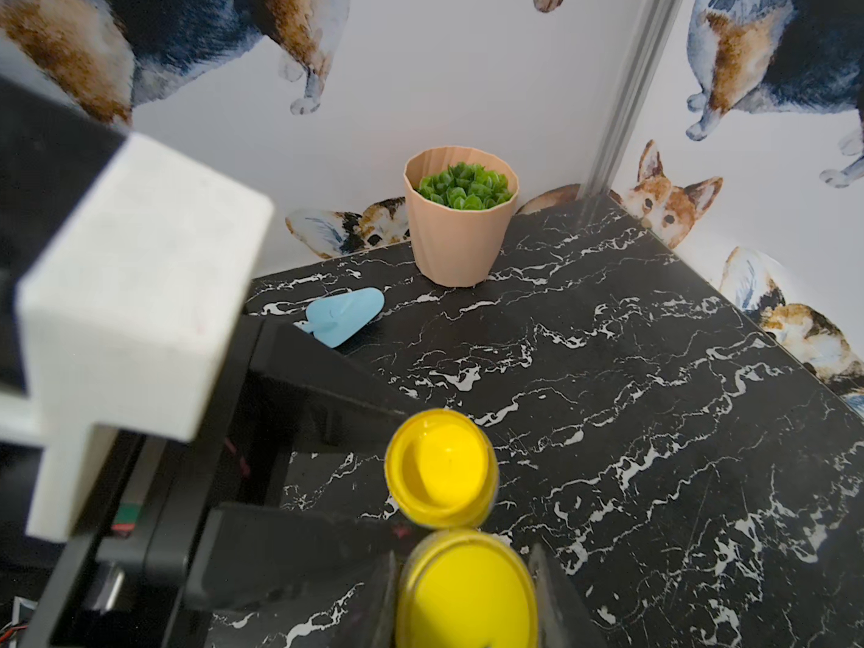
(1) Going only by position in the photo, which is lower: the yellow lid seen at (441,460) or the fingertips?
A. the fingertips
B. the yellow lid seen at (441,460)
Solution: A
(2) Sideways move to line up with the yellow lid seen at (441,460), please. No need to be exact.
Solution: left 9 mm
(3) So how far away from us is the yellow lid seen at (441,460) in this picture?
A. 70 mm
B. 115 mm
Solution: B
